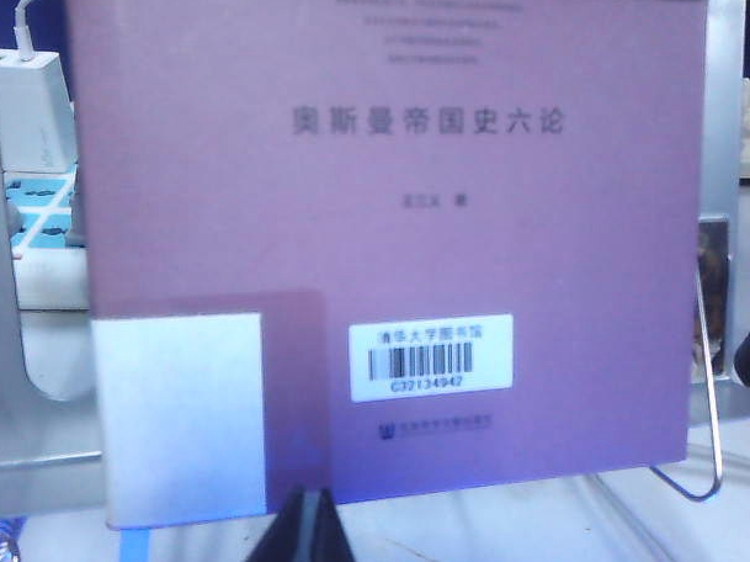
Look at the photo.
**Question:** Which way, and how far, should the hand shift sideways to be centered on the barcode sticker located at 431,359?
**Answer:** right: 0.025 meters

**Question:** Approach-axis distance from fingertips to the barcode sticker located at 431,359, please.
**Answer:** 0.044 meters

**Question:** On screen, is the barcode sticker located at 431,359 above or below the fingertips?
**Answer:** above

